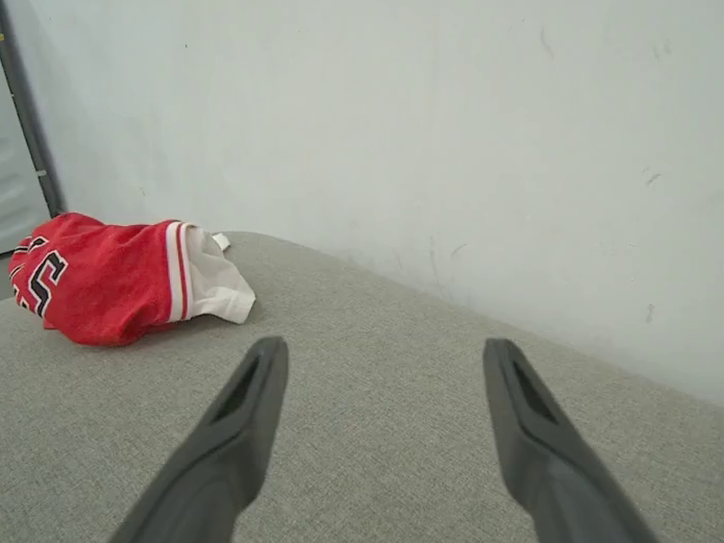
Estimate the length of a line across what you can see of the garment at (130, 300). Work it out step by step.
Real size ≈ 10.0 cm
Opposite edges: (127, 344), (136, 224)
Apparent size = sqrt((136 - 127)^2 + (344 - 224)^2) = 120 px
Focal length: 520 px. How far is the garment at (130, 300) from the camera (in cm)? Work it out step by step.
Distance = focal length * real size / apparent size = 520 * 10.0 / 120 = 43.3 cm
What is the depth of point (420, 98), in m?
0.585
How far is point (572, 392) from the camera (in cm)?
37.2
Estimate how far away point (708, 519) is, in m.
0.267
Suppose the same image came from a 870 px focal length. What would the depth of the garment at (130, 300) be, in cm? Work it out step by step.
Distance = focal length * real size / apparent size = 870 * 10.0 / 120 = 72.5 cm
